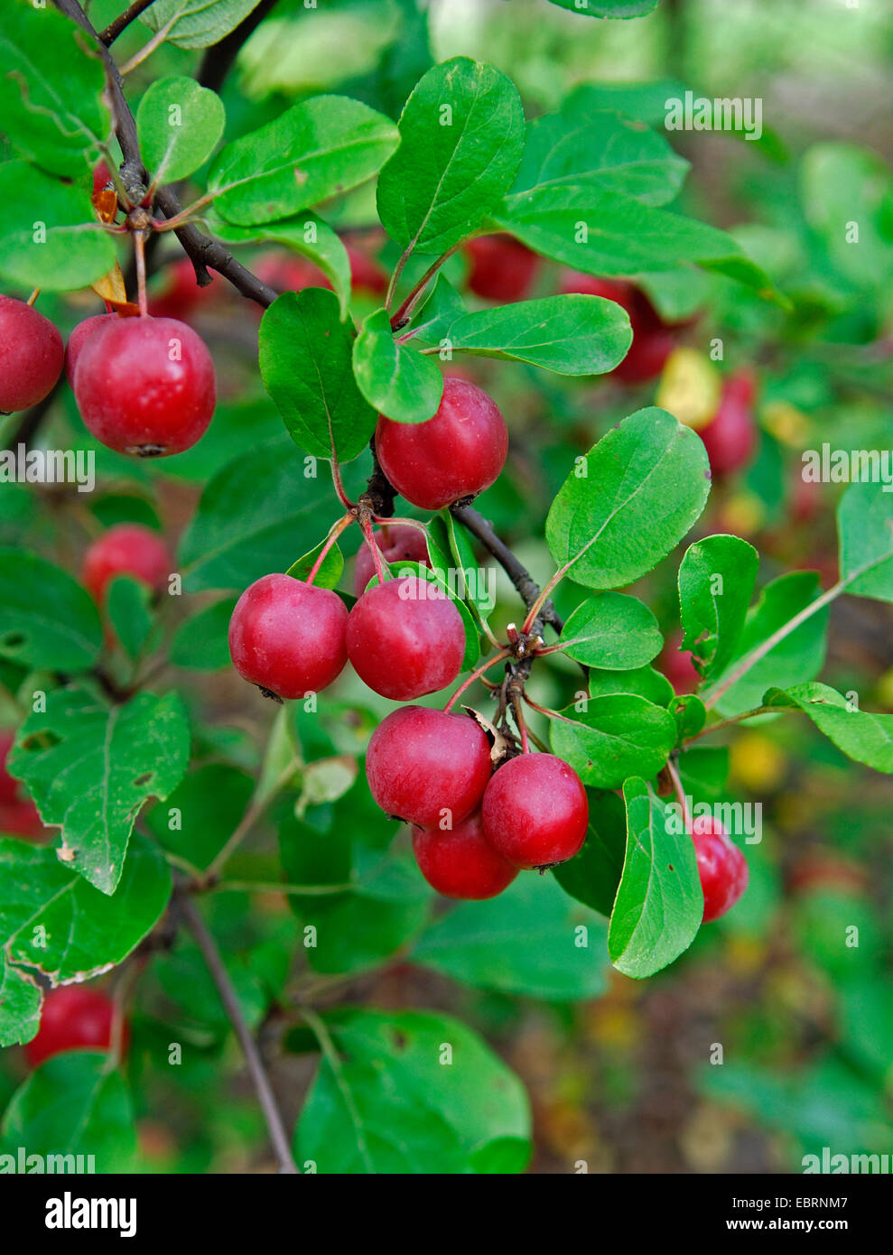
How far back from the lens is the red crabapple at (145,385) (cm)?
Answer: 21.8
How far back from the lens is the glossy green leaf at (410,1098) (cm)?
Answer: 31.6
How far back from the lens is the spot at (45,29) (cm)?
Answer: 21.0
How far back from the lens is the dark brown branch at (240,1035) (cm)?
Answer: 30.7
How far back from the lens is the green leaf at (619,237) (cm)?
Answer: 25.2
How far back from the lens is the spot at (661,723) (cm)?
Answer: 23.9
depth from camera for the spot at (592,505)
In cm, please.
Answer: 24.8
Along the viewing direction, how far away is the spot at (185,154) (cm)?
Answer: 22.4
